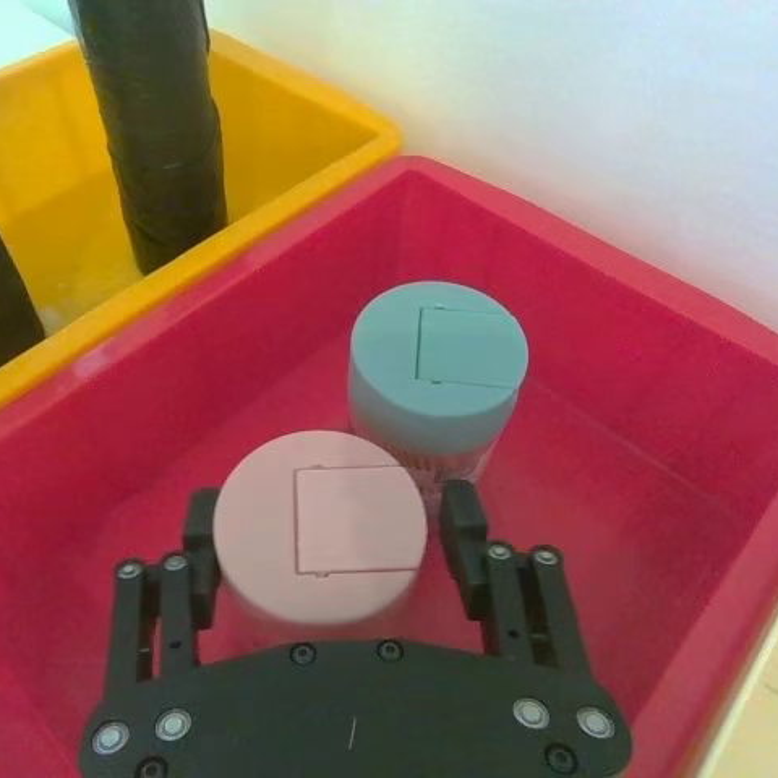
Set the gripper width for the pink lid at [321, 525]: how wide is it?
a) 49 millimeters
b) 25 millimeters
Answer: a
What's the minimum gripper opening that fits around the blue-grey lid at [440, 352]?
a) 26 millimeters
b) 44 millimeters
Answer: b
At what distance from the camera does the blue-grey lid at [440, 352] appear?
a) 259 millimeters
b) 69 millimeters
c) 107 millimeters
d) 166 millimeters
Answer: d
